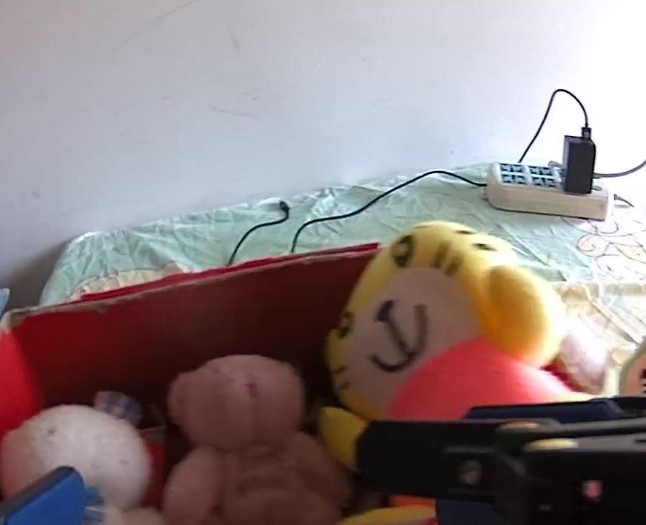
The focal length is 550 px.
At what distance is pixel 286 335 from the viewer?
342mm

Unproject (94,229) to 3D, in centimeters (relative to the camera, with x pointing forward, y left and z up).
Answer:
(69.6, 30.8, 5.1)

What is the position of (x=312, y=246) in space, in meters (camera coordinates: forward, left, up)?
(0.608, 0.012, 0.018)

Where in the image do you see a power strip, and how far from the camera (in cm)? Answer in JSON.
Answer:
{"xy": [541, 192], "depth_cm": 64.2}

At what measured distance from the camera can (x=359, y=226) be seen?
64.7cm

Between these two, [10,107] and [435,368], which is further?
[10,107]

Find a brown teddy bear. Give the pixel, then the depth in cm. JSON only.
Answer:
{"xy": [249, 441], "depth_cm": 25.5}

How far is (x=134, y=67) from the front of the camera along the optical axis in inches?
24.10

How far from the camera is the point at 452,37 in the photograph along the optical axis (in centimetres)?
68.6

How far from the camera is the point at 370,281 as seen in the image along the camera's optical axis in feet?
0.948

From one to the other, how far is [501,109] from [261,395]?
25.39 inches

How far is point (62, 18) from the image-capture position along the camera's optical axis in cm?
55.9

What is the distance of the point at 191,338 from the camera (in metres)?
0.329

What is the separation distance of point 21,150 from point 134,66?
0.183 metres

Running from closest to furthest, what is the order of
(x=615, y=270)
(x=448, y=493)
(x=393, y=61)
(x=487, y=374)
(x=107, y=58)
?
(x=448, y=493) → (x=487, y=374) → (x=615, y=270) → (x=107, y=58) → (x=393, y=61)

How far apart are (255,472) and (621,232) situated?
1.836 feet

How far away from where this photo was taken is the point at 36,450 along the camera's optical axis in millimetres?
217

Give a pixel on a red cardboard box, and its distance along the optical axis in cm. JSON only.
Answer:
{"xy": [176, 295], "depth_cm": 31.5}

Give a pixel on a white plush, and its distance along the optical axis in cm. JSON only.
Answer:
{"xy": [81, 448], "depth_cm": 22.4}

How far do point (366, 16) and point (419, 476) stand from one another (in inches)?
25.57

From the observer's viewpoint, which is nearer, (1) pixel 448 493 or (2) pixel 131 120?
(1) pixel 448 493

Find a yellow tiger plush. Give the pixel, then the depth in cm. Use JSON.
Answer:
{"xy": [432, 309], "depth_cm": 25.0}
